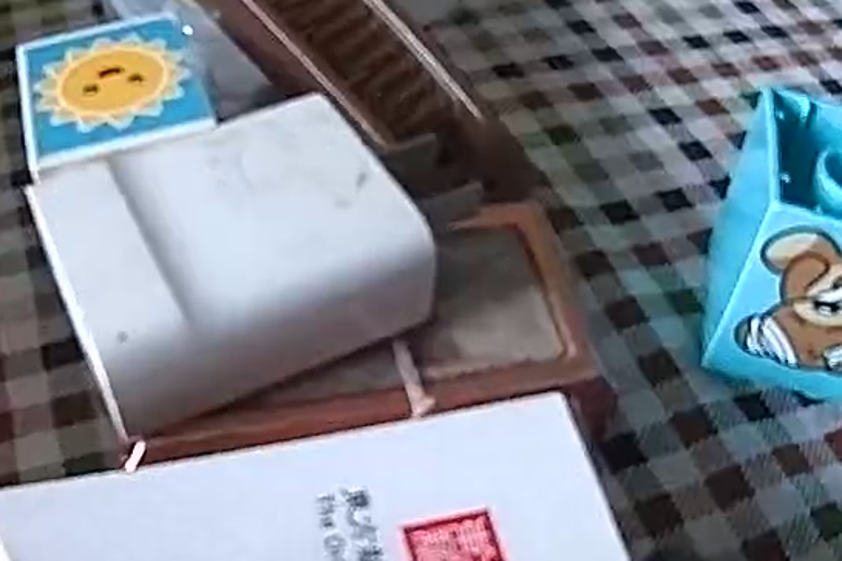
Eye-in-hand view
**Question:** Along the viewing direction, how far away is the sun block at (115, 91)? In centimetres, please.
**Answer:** 15.5 centimetres

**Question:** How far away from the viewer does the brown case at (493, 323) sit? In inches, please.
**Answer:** 5.5 inches

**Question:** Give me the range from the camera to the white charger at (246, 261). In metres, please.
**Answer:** 0.118 metres

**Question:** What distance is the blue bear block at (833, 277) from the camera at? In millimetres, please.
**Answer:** 124 millimetres

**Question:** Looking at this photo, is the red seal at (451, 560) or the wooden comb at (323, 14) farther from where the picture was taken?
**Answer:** the wooden comb

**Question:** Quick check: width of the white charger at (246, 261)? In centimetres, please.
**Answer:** 4.6 centimetres

